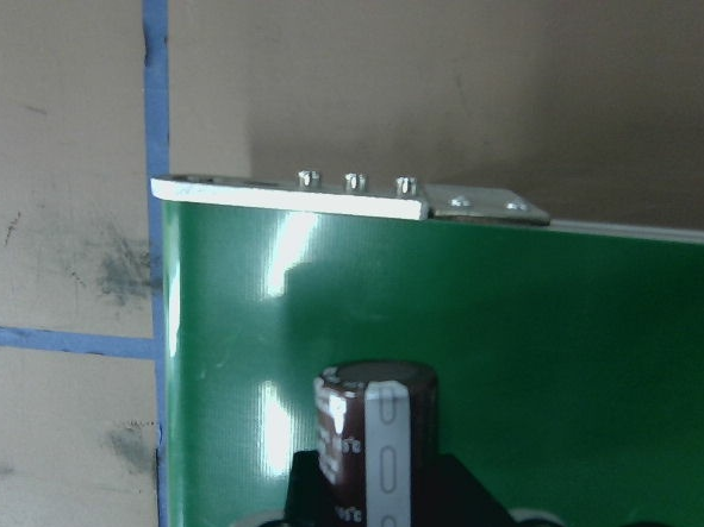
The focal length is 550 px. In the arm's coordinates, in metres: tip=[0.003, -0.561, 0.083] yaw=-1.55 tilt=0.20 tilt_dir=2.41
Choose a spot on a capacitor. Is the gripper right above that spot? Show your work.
Capacitor: pixel (377, 405)
Spot straight below the gripper: (388, 371)
Gap right in the picture: about 0.001 m
Gap up in the picture: about 0.040 m, ignoring height (the point only appears below the landing spot because of the viewpoint)
Picture right, in the arm's axes = (cos(yaw), sin(yaw)) = (cos(-1.55), sin(-1.55)) = (0.021, -1.000)
Picture up, in the arm's axes = (-sin(yaw), cos(yaw)) = (1.000, 0.021)
Move = gap right * picture right + gap up * picture up = 0.001 * (0.021, -1.000) + 0.040 * (1.000, 0.021) = (0.040, 0.000) m
Target = tip + move = (0.003, -0.561) + (0.040, 0.000) = (0.043, -0.561) m
Length of the move = sqrt(0.040^2 + 0.000^2) = 0.040 m
Lined up (within 0.02 m)? 0.040 >= 0.02, so no
